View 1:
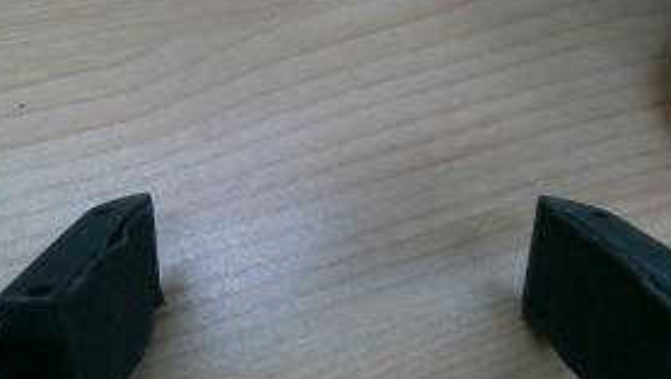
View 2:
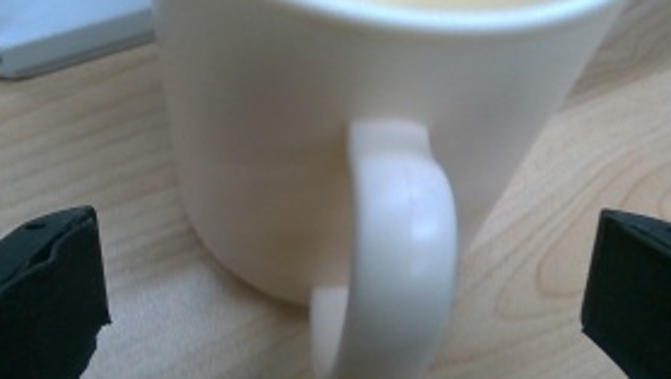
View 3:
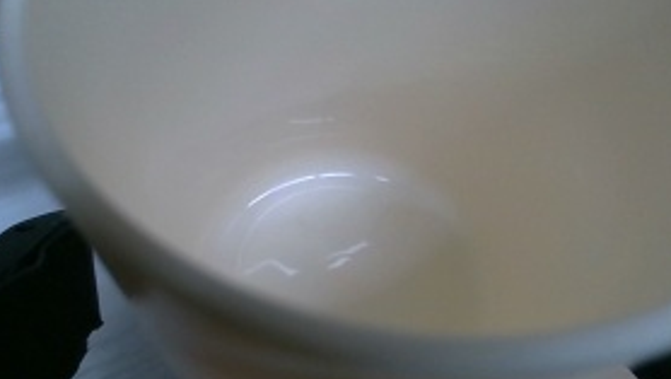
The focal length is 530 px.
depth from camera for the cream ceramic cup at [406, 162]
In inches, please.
roughly 5 inches
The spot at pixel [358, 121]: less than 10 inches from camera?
yes
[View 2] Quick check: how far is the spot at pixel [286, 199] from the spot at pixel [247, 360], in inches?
roughly 2 inches
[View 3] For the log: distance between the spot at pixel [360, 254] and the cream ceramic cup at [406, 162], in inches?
roughly 1 inch
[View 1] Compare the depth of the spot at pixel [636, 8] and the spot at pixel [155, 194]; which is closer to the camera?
the spot at pixel [155, 194]
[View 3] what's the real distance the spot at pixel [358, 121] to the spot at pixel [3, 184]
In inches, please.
roughly 4 inches
